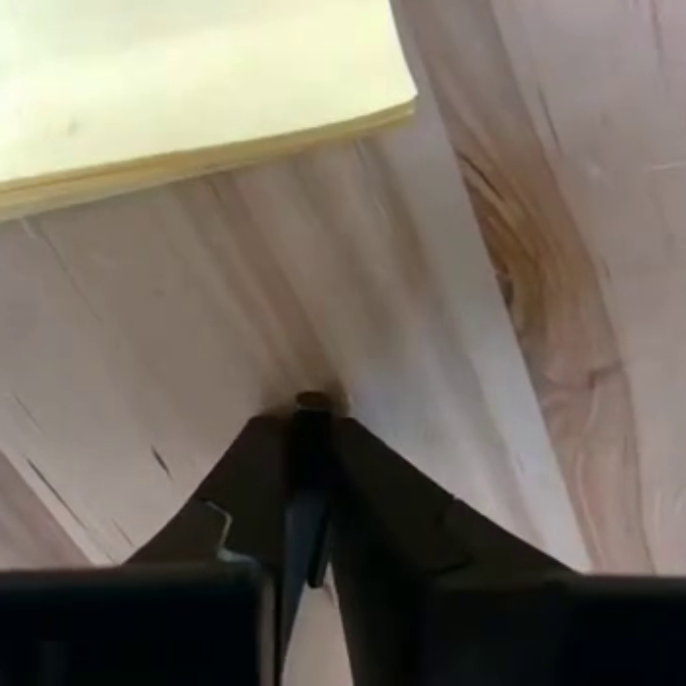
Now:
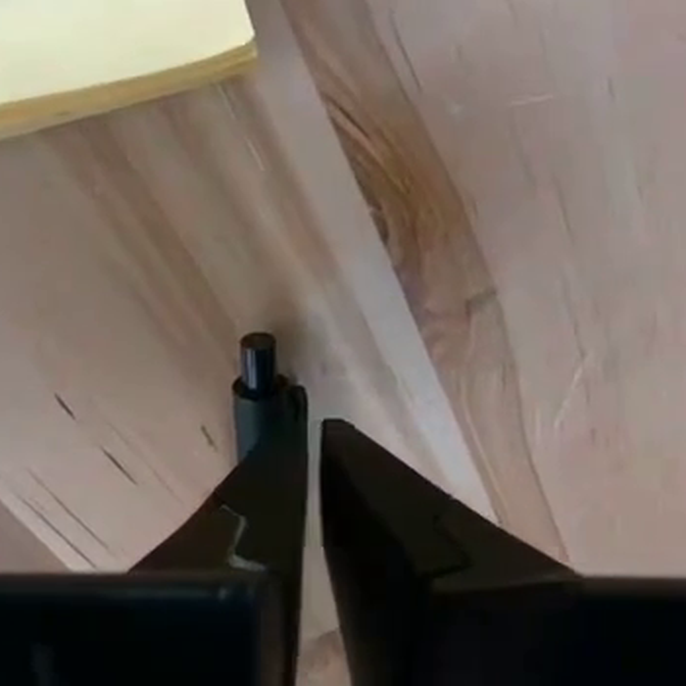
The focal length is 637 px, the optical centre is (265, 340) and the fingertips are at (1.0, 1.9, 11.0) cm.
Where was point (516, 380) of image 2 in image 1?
[637, 459]
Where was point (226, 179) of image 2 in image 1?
[348, 237]
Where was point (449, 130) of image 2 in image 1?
[587, 193]
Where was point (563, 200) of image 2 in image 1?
out of view
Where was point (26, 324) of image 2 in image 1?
[128, 375]
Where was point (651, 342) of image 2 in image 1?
out of view
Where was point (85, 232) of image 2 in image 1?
[198, 285]
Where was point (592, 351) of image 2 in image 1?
out of view
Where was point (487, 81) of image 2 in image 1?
[630, 143]
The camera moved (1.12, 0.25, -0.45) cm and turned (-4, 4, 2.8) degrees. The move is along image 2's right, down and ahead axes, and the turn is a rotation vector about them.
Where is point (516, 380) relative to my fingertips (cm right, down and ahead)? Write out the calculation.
In image 1: (637, 459)
Lens distortion: small
Corrected for the turn = (637, 459) rotated by (4, -4, -2.8) degrees = (581, 394)
Parallax in x = 581 - 516 = 65 px
Pixels from centre = 581 - 265 = 316 px
Depth = (focal length · move right - pixels from centre · move ahead) / parallax = (637 · 1.12 - 316 · (-0.45)) / 65 = (713.44 - (-142.2)) / 65 = 855.64 / 65 = 13.2 cm
Right of the camera = (x - centre x) · depth / focal length = (516 - 265) · 13.2 / 637 = 5.2 cm
Down from the camera = (y - centre y) · depth / focal length = (380 - 340) · 13.2 / 637 = 0.8 cm
From the fingertips = (right, down, depth) - fingertips = (5.2, 0.8, 13.2) - (1.0, 1.9, 11.0) = (4.2, -1.1, 2.2) cm
Between the fingers? no
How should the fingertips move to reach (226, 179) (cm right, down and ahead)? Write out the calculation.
In image 1: (348, 237)
Lens distortion: small
Corrected for the turn = (348, 237) rotated by (4, -4, -2.8) degrees = (298, 189)
Parallax in x = 298 - 226 = 72 px
Pixels from centre = 298 - 265 = 33 px
Depth = (focal length · move right - pixels from centre · move ahead) / parallax = (637 · 1.12 - 33 · (-0.45)) / 72 = (713.44 - (-14.85)) / 72 = 728.29 / 72 = 10.1 cm
Right of the camera = (x - centre x) · depth / focal length = (226 - 265) · 10.1 / 637 = -0.6 cm
Down from the camera = (y - centre y) · depth / focal length = (179 - 340) · 10.1 / 637 = -2.6 cm
From the fingertips = (right, down, depth) - fingertips = (-0.6, -2.6, 10.1) - (1.0, 1.9, 11.0) = (-1.6, -4.5, -0.9) cm
Between the fingers? no
